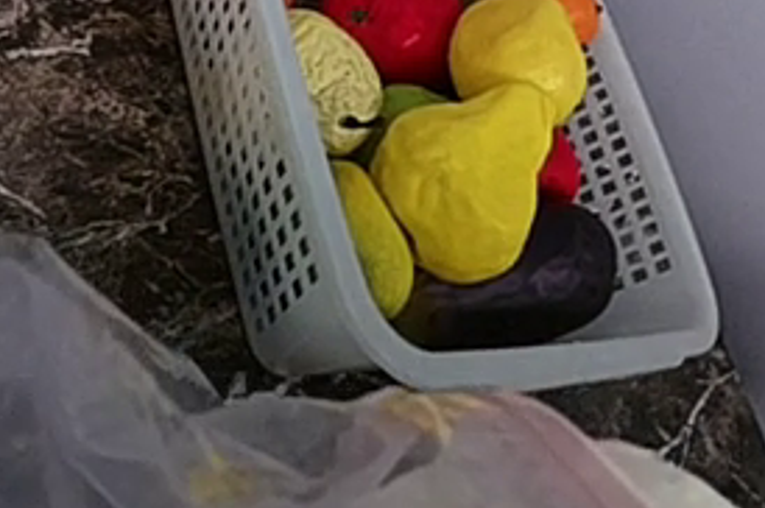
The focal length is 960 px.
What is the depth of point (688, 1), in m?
0.780
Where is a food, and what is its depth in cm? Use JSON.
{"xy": [512, 37], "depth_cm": 41.7}
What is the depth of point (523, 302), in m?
0.438
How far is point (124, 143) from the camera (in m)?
0.382
